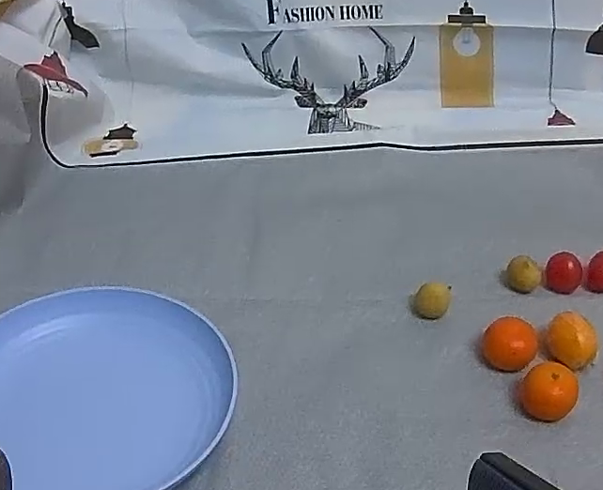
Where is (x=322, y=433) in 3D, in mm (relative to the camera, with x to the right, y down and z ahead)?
(14, 116, 427)

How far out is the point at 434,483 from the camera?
0.393 metres

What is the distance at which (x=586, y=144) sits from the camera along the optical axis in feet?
2.242

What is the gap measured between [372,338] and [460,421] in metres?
0.094

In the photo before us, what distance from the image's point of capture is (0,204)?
59.0cm

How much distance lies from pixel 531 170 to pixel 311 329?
299mm

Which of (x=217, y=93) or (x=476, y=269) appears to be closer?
(x=476, y=269)

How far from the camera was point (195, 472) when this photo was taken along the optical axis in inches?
15.71

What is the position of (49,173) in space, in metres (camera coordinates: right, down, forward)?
(-0.252, -0.075, 0.676)

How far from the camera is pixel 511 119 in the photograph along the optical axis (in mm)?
741

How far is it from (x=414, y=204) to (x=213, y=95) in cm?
28.7

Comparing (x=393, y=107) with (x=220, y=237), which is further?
(x=393, y=107)

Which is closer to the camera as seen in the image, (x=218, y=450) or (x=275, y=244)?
(x=218, y=450)

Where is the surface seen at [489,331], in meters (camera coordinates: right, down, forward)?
(0.131, 0.058, 0.473)

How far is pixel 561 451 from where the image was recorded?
0.406m

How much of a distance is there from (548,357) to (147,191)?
391 millimetres

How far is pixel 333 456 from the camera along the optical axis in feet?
1.351

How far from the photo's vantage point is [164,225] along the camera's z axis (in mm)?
611

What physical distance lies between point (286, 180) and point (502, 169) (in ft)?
0.684

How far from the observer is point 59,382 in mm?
448

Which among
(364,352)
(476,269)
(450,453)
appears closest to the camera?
(450,453)

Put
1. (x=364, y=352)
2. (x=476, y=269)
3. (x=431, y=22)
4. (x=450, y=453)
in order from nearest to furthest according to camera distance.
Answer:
(x=450, y=453) < (x=364, y=352) < (x=476, y=269) < (x=431, y=22)

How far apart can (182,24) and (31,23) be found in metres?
0.168
